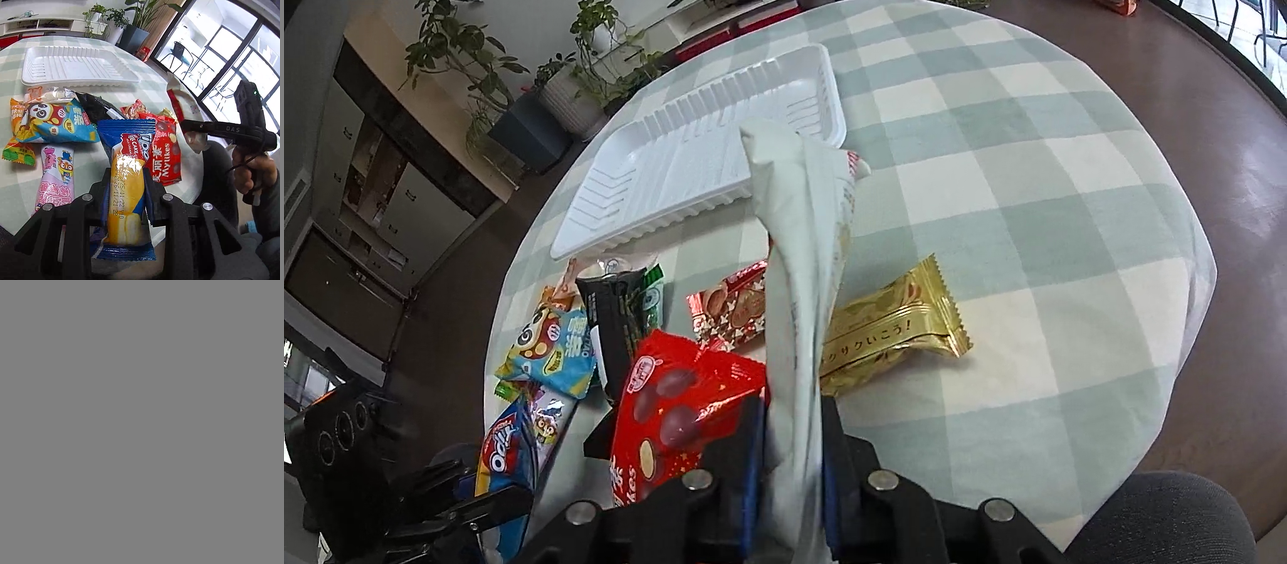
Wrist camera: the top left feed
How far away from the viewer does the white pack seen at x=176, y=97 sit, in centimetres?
21.5 centimetres
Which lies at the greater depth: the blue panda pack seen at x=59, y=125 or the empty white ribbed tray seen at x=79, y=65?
the empty white ribbed tray
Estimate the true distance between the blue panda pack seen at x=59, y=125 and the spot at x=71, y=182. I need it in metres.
0.065 metres
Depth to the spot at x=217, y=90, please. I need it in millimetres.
2555 millimetres
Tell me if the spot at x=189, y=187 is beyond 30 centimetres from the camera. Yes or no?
no
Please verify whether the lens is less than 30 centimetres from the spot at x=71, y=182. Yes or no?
yes
